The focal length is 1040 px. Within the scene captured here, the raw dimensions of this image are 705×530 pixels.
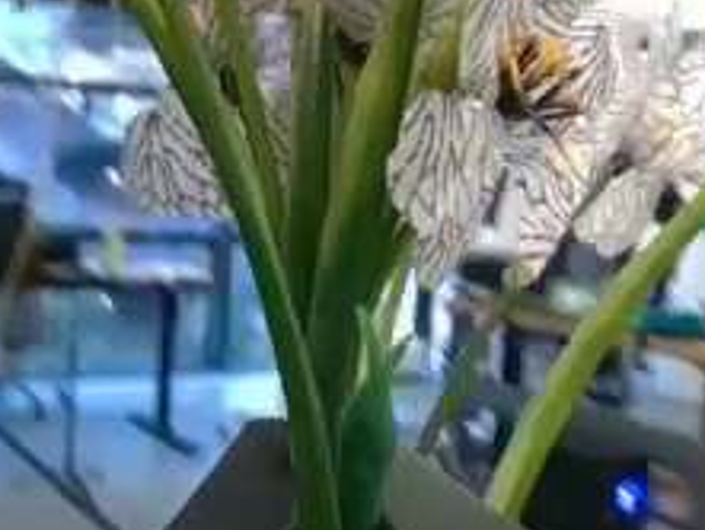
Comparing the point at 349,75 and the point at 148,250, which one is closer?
the point at 349,75

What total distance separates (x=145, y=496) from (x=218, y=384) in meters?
1.526

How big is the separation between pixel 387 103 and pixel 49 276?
166.13 inches

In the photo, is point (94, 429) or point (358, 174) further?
point (94, 429)

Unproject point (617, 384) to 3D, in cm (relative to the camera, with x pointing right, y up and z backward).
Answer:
(88.0, -40.5, -361.1)

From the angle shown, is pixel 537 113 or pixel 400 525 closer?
pixel 400 525

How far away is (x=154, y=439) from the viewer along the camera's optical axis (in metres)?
4.530

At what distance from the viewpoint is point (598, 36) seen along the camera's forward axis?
0.106 metres

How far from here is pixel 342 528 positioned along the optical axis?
0.092m

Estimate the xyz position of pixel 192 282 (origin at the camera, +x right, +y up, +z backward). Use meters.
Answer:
(-0.746, -0.080, -4.739)

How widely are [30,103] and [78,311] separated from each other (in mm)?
942

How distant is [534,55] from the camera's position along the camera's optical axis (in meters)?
0.100

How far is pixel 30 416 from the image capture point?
14.913 ft

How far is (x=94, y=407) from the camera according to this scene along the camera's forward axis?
4719mm

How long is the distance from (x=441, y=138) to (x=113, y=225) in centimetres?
465.9

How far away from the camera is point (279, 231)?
96 mm

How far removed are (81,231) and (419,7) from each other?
15.048 ft

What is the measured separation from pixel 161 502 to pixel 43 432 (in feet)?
3.080

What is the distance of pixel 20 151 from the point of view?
4.442 m

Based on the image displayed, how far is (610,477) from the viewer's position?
10.453ft

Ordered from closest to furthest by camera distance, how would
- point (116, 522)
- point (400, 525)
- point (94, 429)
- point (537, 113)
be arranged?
point (400, 525) < point (537, 113) < point (116, 522) < point (94, 429)

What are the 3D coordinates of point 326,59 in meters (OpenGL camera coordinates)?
(-0.003, 0.018, -0.093)

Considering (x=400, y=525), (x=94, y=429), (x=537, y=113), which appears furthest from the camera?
(x=94, y=429)
